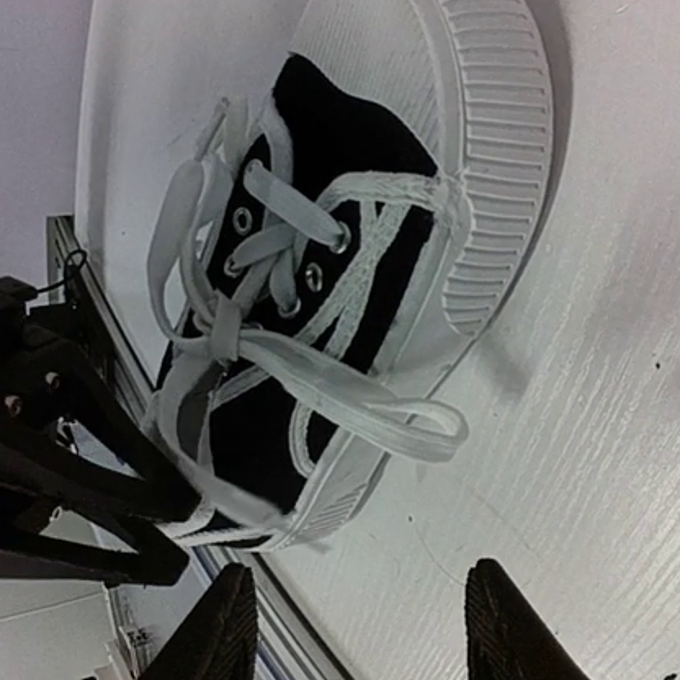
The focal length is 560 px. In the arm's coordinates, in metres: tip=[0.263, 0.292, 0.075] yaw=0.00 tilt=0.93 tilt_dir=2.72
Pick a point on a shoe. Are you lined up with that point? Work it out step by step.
Shoe: pixel (347, 229)
Where the gripper would land if lowered vertically: (593, 459)
Error right in the picture ≈ -0.052 m
Error up in the picture ≈ 0.063 m
Picture right, in the arm's axes = (cos(yaw), sin(yaw)) = (cos(0.00), sin(0.00)) = (1.000, 0.000)
Picture up, in the arm's axes = (-sin(yaw), cos(yaw)) = (0.000, 1.000)
Move = error right × picture right + error up × picture up = -0.052 × (1.000, 0.000) + 0.063 × (0.000, 1.000) = (-0.052, 0.063) m
New position = tip + move = (0.263, 0.292) + (-0.052, 0.063) = (0.211, 0.355) m
Distance to move = √((-0.052)² + 0.063²) = 0.082 m
Lined up (within 0.02 m)? 0.082 ≥ 0.02, so no
